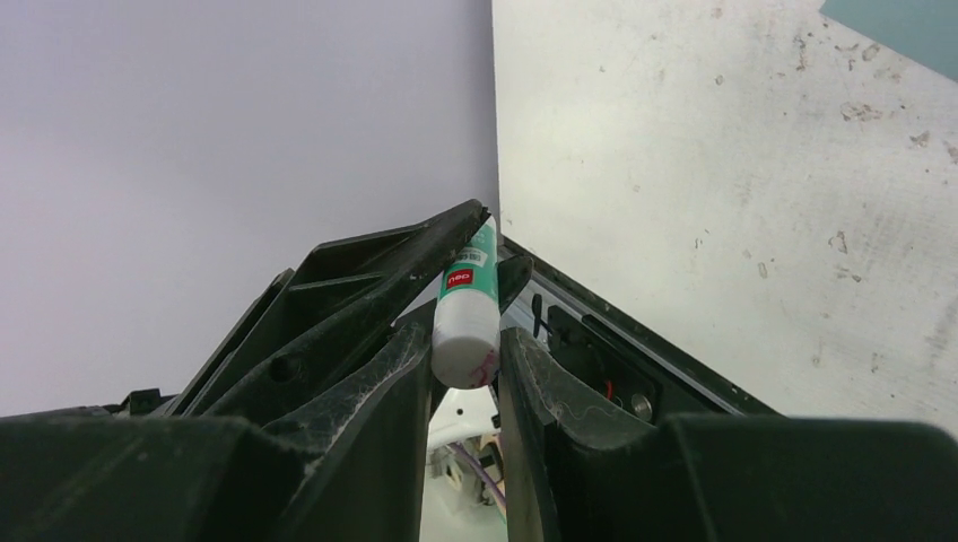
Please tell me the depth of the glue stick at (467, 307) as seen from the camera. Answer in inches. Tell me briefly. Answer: The camera sees the glue stick at (467, 307) at a depth of 6 in.
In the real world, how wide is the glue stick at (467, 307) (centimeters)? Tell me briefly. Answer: In reality, the glue stick at (467, 307) is 2 cm wide.
